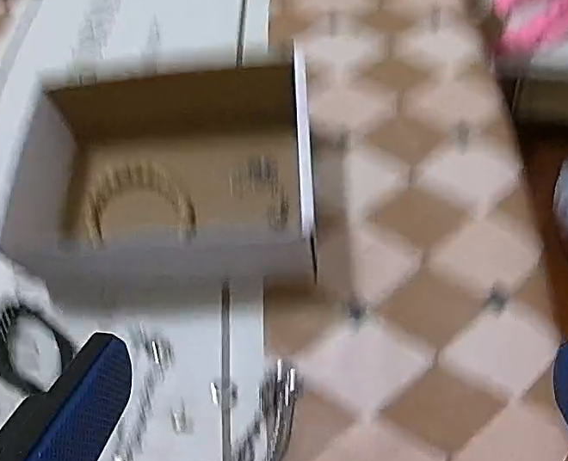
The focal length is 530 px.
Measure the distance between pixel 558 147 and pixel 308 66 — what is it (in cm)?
63.4

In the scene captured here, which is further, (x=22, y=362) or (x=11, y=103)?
(x=11, y=103)

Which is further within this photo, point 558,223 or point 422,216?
point 558,223

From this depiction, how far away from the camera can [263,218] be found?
0.336 m

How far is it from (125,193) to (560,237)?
68.0cm

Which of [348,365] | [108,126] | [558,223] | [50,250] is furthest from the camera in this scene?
[558,223]

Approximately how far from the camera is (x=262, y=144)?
0.360 metres

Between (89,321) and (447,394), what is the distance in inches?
8.61

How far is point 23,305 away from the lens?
316mm

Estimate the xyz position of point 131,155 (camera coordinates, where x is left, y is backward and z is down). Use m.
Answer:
(0.110, -0.368, -0.052)

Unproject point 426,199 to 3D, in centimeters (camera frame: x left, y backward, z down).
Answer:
(-9.1, -33.2, -2.0)

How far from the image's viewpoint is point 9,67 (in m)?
0.432

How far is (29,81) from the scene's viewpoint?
421mm

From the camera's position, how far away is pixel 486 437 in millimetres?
262

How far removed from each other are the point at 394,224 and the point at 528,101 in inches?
22.59

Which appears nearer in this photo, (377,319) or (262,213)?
(377,319)

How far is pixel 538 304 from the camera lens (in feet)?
0.955

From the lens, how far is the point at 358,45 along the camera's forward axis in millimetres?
398

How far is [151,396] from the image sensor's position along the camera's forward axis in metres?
0.293

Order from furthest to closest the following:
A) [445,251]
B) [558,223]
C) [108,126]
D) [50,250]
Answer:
[558,223] → [108,126] → [445,251] → [50,250]

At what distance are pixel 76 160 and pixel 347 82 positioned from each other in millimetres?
210

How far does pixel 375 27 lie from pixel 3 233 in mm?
317

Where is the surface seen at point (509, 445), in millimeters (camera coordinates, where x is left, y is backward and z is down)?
(-121, -258, 121)
